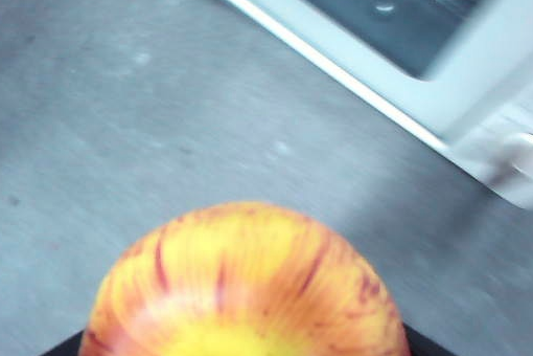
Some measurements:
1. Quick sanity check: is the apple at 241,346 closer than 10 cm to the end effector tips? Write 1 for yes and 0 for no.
1
